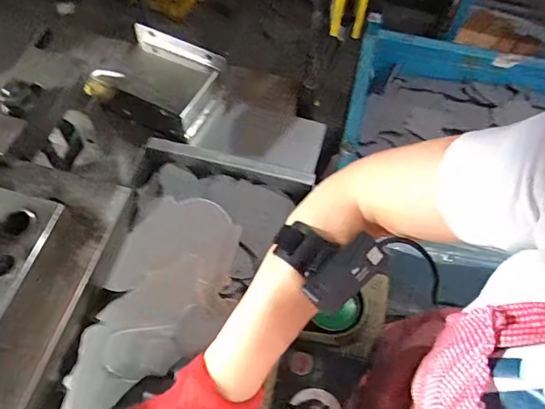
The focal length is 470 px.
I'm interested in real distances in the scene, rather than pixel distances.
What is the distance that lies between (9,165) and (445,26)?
2.19 metres

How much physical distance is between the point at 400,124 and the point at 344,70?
27.9cm

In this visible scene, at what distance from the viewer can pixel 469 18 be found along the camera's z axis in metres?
2.24

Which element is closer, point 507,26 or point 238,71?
point 238,71

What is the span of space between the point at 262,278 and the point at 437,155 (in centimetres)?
17.7

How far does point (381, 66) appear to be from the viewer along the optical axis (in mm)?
1469

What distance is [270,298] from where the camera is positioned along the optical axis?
15.39 inches

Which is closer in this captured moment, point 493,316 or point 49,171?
point 493,316

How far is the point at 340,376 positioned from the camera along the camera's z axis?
0.70 metres

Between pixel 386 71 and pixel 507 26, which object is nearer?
pixel 386 71

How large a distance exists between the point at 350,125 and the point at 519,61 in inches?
22.69

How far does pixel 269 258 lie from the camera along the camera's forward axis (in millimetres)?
412

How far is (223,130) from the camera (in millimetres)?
763

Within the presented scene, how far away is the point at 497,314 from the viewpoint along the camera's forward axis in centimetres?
26.4

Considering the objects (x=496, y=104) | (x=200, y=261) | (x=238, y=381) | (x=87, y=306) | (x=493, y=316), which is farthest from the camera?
(x=496, y=104)

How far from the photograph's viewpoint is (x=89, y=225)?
1.587 ft

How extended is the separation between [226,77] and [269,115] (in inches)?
3.89

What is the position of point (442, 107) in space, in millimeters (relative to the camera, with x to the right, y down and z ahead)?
(511, -293, 1410)

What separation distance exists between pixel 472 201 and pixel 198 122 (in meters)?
0.52

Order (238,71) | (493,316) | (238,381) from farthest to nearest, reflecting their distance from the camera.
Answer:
(238,71)
(238,381)
(493,316)

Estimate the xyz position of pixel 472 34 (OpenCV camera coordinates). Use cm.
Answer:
(86.0, -73.0, 201.4)

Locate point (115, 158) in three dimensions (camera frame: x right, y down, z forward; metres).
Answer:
(-0.238, -0.070, 0.714)

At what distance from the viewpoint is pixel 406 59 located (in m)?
1.48
